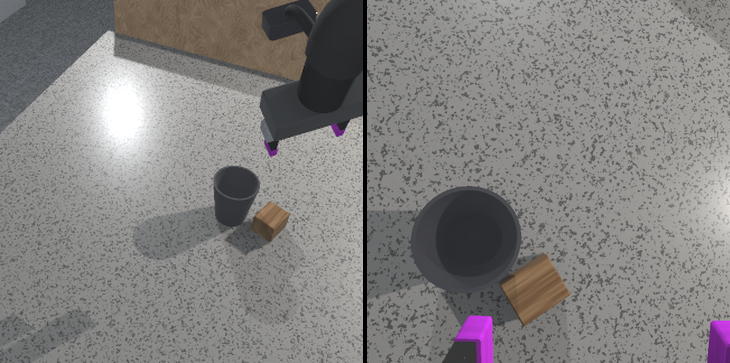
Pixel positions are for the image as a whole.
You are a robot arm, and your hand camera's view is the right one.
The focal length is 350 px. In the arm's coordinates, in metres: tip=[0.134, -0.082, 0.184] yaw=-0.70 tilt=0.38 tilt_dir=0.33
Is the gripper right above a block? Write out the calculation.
Block: pixel (534, 289)
Going straight down, the gripper lands at: (550, 290)
Error right in the image ≈ -0.013 m
Error up in the image ≈ 0.001 m
Image right, in the arm's axes = (cos(yaw), sin(yaw)) = (cos(-0.70), sin(-0.70)) = (0.765, -0.644)
Image up, in the arm's axes = (-sin(yaw), cos(yaw)) = (0.644, 0.765)
Move = error right × image right + error up × image up = -0.013 × (0.765, -0.644) + 0.001 × (0.644, 0.765) = (-0.009, 0.009) m
Goal = tip + move = (0.134, -0.082) + (-0.009, 0.009) = (0.125, -0.073) m
Length of the move = √((-0.009)² + 0.009²) = 0.013 m
Lined up (within 0.02 m)? 0.013 < 0.02, so yes
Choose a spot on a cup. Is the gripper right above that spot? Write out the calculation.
Cup: pixel (466, 239)
Going straight down, the gripper lands at: (550, 290)
Error right in the image ≈ -0.074 m
Error up in the image ≈ 0.042 m
Image right, in the arm's axes = (cos(yaw), sin(yaw)) = (cos(-0.70), sin(-0.70)) = (0.765, -0.644)
Image up, in the arm's axes = (-sin(yaw), cos(yaw)) = (0.644, 0.765)
Move = error right × image right + error up × image up = -0.074 × (0.765, -0.644) + 0.042 × (0.644, 0.765) = (-0.030, 0.080) m
Goal = tip + move = (0.134, -0.082) + (-0.030, 0.080) = (0.104, -0.002) m
Length of the move = √((-0.030)² + 0.080²) = 0.085 m
Lined up (within 0.02 m)? 0.085 ≥ 0.02, so no
